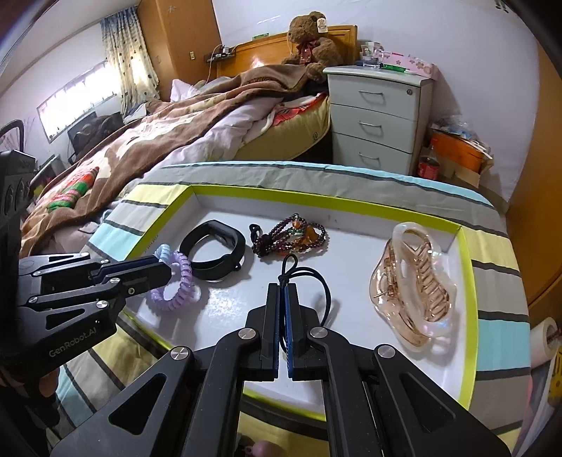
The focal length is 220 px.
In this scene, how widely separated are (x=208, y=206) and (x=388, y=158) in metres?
0.807

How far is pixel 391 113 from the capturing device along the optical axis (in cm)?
62.7

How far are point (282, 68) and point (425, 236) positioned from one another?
1.078 meters

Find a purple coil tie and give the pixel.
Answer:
(175, 285)

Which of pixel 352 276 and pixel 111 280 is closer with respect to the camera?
pixel 111 280

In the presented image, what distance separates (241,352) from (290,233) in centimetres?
11.6

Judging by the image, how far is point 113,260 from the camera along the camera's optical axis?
21.1 cm

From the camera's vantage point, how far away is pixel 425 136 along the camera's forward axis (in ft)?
2.530

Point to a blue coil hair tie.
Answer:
[163, 251]

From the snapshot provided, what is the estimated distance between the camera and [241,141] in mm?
659

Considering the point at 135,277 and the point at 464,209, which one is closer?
the point at 135,277

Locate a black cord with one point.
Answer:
(318,277)

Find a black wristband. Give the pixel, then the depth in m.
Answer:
(214, 246), 0.197 m

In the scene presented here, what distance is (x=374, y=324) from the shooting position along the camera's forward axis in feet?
0.421

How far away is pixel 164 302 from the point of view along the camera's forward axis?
150 millimetres

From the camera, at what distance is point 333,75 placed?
0.668 metres

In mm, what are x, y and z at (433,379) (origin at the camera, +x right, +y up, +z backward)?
(101, -94, -91)

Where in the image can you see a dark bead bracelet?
(291,237)

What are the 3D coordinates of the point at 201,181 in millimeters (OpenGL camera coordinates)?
(-112, 78, -289)

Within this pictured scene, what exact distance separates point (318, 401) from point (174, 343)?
110mm

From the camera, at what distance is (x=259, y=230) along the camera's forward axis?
200mm

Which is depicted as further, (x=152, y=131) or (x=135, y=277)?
(x=152, y=131)
